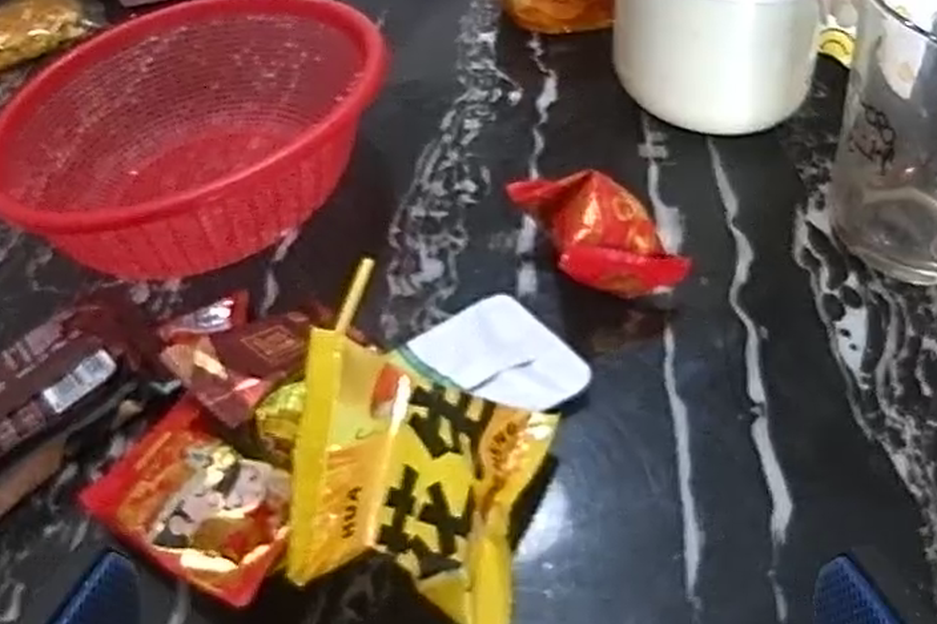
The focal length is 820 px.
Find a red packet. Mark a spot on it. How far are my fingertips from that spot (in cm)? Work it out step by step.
Where the fingertips would meet: pixel (484, 537), depth: about 12.9 cm
Red packet: pixel (610, 246), depth: about 27.5 cm
Forward = object depth - fingertip depth = 27.5 - 12.9 = 14.6 cm
Right of the fingertips: about 4.4 cm
Down from the fingertips: about -5.8 cm
Distance = sqrt(forward^2 + right^2 + down^2) = sqrt(14.6^2 + 4.4^2 + (-5.8)^2) = 16.3 cm
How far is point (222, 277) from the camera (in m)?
0.319
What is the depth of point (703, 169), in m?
0.348
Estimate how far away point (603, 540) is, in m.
0.234
